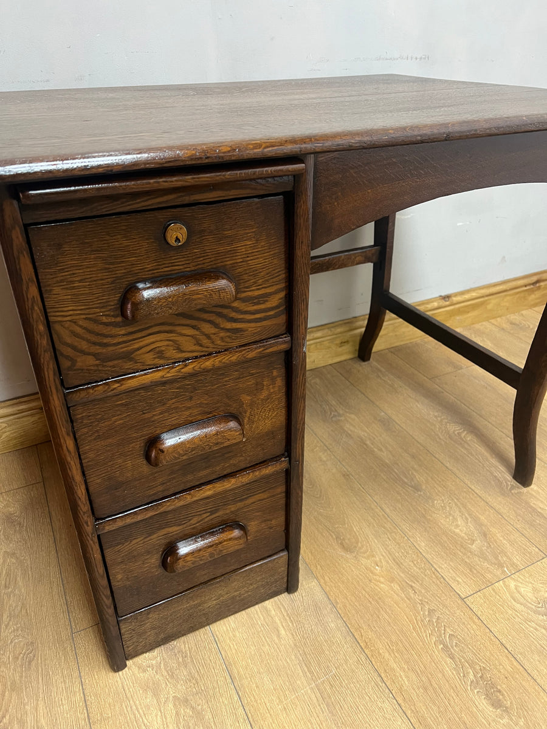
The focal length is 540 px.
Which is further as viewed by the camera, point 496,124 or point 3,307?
point 3,307

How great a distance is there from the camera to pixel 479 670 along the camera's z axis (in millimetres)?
813

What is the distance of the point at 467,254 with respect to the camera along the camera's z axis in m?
1.65

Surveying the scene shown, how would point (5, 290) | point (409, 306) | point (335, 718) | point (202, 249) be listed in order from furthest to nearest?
point (409, 306), point (5, 290), point (335, 718), point (202, 249)

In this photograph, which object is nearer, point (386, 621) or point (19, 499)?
point (386, 621)

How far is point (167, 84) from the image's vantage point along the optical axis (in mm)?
1025

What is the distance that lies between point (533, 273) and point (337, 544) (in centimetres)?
130

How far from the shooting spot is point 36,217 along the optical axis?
0.49m

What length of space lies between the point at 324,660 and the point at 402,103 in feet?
2.76

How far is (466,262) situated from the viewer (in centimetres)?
166

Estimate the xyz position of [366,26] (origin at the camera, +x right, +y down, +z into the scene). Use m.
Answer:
(0.21, -0.74, 1.18)

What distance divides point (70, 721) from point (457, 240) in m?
1.48

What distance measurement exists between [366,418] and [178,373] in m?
0.80

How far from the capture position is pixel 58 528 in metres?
1.05

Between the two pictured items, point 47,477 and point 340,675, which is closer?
point 340,675

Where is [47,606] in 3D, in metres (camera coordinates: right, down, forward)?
(-0.38, 0.41, 0.91)

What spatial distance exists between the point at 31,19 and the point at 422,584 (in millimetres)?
1188

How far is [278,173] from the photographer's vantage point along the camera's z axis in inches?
22.0

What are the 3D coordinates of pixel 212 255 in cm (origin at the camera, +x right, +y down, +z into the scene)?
(-7, -12, 59)

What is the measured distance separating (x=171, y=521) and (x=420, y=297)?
1154mm

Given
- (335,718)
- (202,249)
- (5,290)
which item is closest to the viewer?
(202,249)

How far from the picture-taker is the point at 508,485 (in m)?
1.15

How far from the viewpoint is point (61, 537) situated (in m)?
1.03
